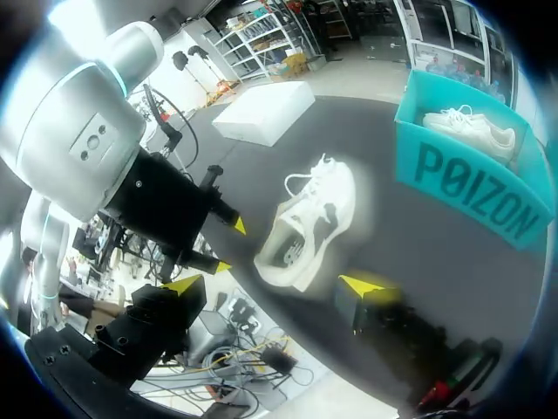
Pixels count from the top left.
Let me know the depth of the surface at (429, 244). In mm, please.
247 millimetres from the camera.
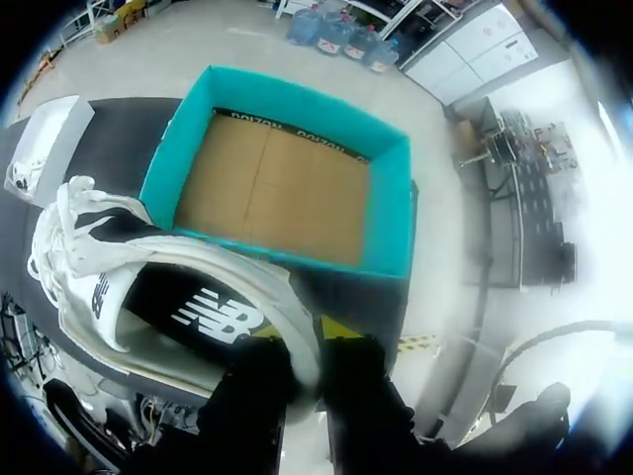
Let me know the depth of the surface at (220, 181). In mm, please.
367 millimetres from the camera.
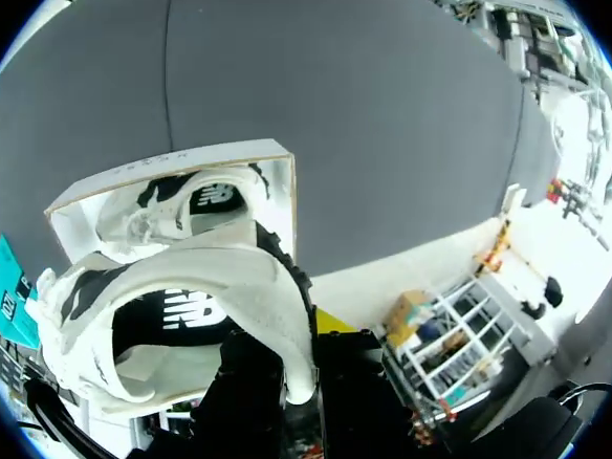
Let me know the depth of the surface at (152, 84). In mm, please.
204 millimetres from the camera.
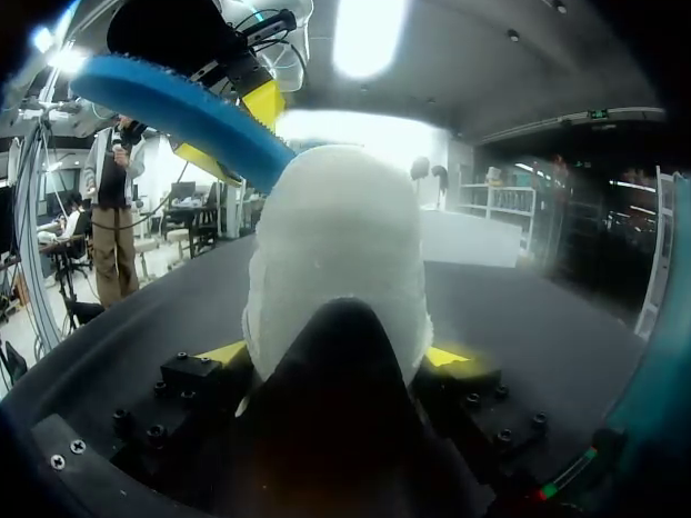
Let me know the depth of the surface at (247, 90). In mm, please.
104 millimetres from the camera.
